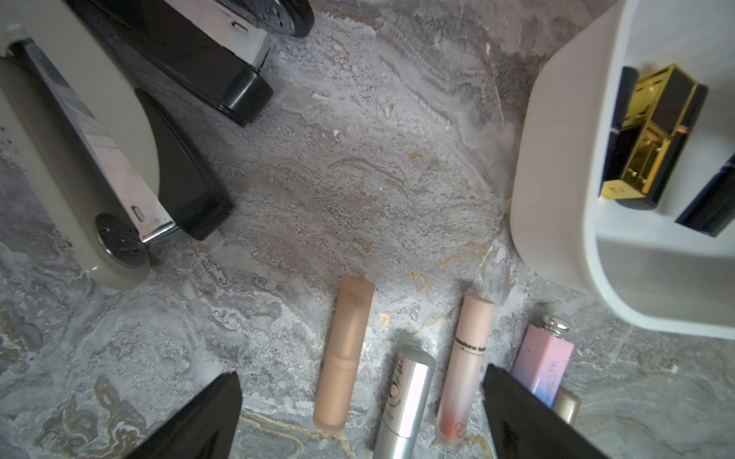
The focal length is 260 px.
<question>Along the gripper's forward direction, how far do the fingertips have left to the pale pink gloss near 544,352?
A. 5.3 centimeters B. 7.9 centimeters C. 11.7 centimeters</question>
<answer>A</answer>
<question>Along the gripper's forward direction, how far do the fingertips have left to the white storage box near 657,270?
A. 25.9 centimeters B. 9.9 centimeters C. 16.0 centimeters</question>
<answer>B</answer>
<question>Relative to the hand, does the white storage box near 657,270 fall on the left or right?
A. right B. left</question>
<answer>A</answer>
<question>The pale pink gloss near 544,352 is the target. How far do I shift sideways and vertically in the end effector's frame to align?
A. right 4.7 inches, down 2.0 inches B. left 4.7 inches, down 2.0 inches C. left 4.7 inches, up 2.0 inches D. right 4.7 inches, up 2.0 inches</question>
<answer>A</answer>
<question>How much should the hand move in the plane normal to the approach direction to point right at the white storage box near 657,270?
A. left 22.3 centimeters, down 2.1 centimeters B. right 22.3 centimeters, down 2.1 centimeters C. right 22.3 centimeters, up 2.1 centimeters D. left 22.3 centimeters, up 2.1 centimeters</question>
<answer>B</answer>
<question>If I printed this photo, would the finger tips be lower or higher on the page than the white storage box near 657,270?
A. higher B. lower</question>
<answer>B</answer>
